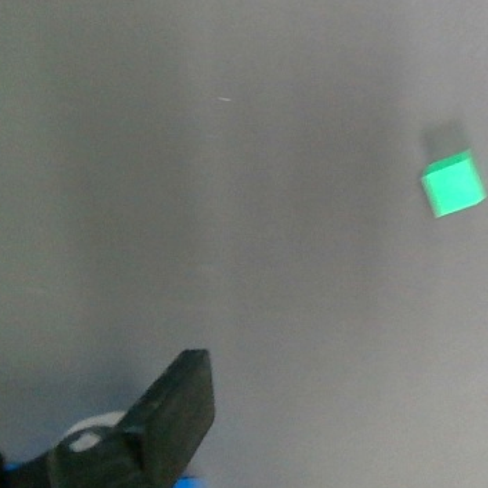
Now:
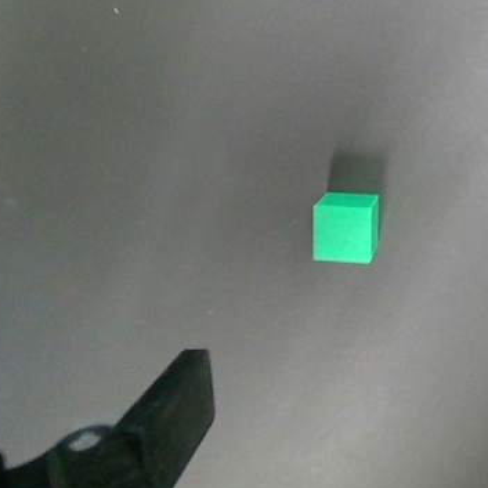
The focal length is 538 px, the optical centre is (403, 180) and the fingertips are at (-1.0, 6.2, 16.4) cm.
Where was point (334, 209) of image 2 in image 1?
[440, 171]
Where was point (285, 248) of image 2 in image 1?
[411, 217]
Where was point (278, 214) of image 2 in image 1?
[397, 195]
